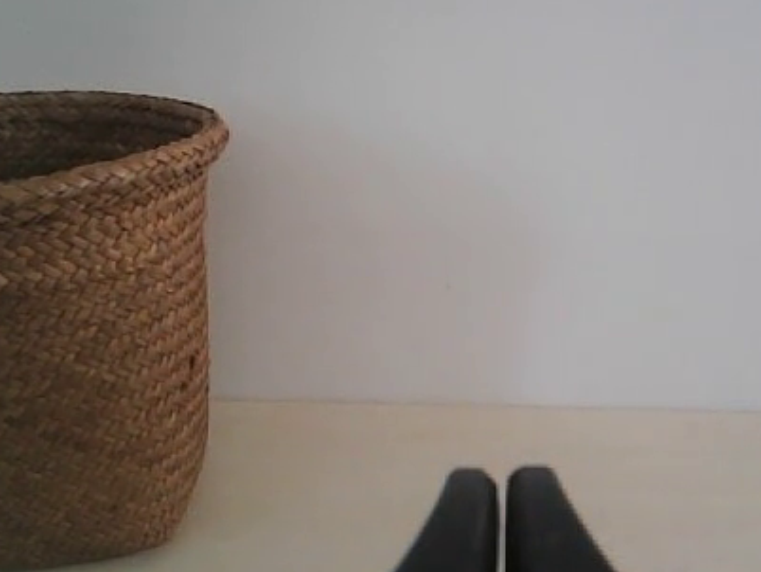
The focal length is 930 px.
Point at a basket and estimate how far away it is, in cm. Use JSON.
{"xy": [59, 341], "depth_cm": 48.1}
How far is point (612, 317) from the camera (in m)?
0.72
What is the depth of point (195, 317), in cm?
56.7
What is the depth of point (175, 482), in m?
0.56
